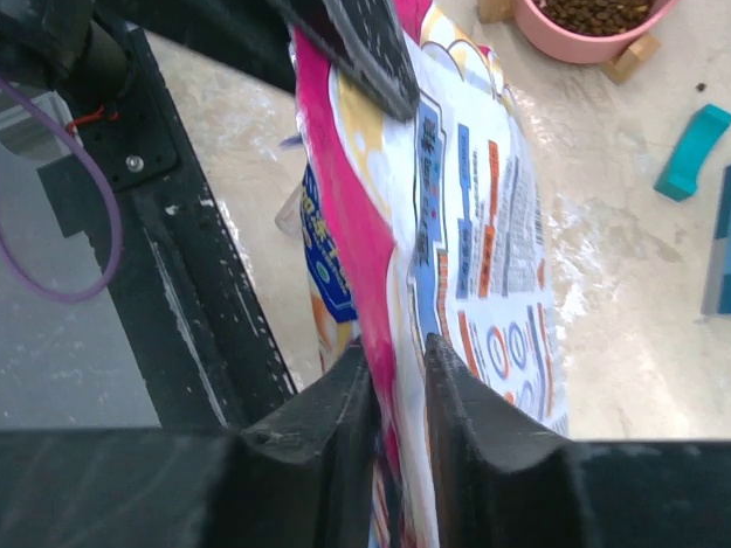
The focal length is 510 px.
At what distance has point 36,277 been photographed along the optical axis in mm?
451

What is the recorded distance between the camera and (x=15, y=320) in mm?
450

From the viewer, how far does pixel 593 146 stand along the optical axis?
16.53 inches

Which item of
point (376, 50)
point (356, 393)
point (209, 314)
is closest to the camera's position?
point (356, 393)

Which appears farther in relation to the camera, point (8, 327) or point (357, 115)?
point (8, 327)

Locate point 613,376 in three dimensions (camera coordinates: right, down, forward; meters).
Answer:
(0.205, 0.085, 0.402)

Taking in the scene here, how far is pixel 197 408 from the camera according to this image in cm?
42.8

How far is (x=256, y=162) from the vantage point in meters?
0.448

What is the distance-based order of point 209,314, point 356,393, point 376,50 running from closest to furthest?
point 356,393 → point 376,50 → point 209,314

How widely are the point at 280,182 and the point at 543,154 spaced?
0.226m

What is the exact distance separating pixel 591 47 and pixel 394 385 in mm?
368

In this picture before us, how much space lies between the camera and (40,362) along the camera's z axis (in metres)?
0.445

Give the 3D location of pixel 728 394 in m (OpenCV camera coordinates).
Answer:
(0.299, 0.099, 0.391)

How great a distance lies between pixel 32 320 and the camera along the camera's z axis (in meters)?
0.449

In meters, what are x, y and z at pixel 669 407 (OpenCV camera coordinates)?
(0.250, 0.110, 0.395)

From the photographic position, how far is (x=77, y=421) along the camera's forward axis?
43.7 centimetres

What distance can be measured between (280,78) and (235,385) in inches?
13.10

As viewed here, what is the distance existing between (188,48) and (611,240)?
0.373 m

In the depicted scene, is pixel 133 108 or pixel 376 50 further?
pixel 133 108

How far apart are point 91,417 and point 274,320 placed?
17.1cm

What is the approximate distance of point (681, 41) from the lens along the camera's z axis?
1.378 feet

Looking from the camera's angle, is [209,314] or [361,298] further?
[209,314]

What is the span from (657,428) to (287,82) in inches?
15.96
